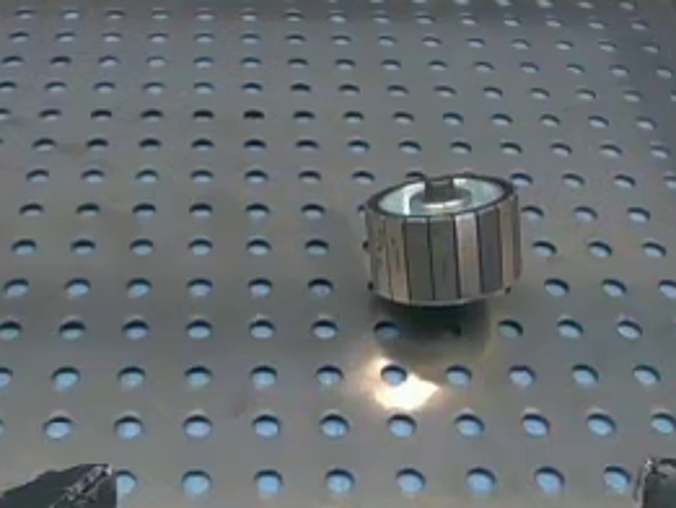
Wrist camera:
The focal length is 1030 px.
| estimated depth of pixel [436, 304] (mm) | 268 |
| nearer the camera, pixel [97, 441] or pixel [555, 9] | pixel [97, 441] |
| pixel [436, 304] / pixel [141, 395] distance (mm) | 81 |
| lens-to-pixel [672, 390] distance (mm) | 253 |
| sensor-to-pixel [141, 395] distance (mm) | 236 |
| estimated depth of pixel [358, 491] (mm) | 220 |
